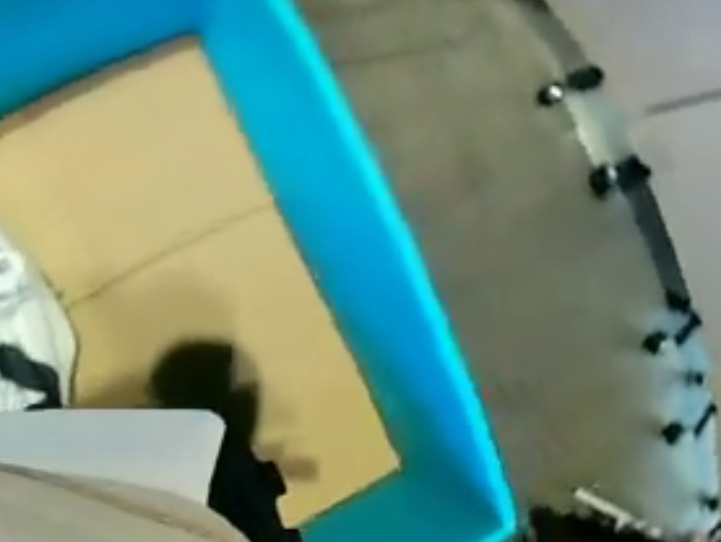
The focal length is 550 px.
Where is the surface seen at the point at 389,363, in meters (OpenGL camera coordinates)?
(0.017, -0.055, -0.325)

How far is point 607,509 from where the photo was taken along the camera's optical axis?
1.37m

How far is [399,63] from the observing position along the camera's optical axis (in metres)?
1.31

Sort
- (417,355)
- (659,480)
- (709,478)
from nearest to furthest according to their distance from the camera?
(417,355), (659,480), (709,478)

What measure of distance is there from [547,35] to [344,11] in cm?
65.7

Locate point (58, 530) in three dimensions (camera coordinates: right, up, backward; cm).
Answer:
(-4.5, -3.7, -6.6)

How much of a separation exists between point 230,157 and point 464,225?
1021 mm

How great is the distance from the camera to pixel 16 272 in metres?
0.25

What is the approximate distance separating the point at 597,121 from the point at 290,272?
1.48m

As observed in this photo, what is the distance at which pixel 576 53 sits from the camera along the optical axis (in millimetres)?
1562

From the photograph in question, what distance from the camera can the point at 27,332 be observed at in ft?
0.83

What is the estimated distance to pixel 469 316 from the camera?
1.31m

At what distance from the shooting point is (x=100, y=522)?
71 millimetres

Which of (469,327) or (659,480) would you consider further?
(659,480)

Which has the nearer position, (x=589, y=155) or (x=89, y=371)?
(x=89, y=371)

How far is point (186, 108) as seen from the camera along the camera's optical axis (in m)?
0.35

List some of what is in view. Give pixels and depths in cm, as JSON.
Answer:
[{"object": "box", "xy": [352, 300], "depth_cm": 33.2}]

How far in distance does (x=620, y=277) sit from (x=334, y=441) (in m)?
1.42
